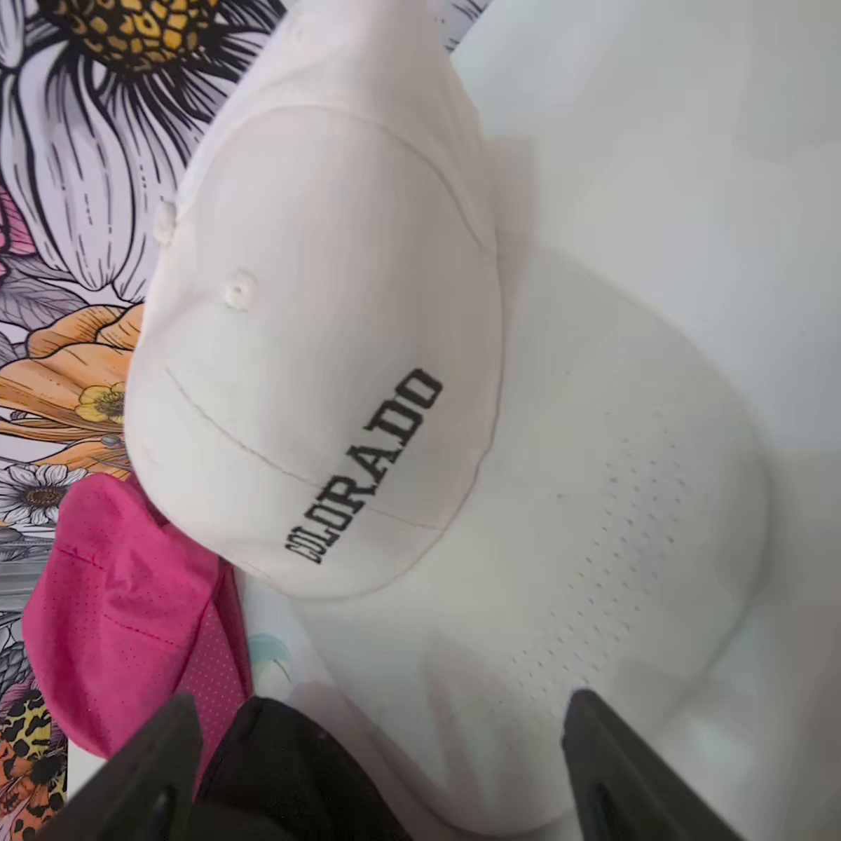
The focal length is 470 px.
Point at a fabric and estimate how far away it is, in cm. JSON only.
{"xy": [134, 626], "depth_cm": 25.3}
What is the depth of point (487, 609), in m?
0.155
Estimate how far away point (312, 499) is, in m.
0.139
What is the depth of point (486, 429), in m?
0.162
